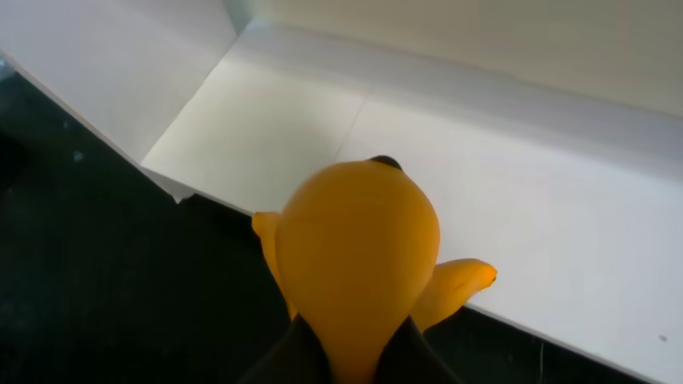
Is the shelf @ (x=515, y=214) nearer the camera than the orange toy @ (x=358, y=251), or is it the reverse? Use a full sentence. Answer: Of the orange toy @ (x=358, y=251) and the shelf @ (x=515, y=214), the one nearer the lens is the orange toy.
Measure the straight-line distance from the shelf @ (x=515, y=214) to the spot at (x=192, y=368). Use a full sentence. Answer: The straight-line distance between the shelf @ (x=515, y=214) and the spot at (x=192, y=368) is 29.9 centimetres.
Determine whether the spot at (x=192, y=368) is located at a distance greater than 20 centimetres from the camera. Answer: Yes
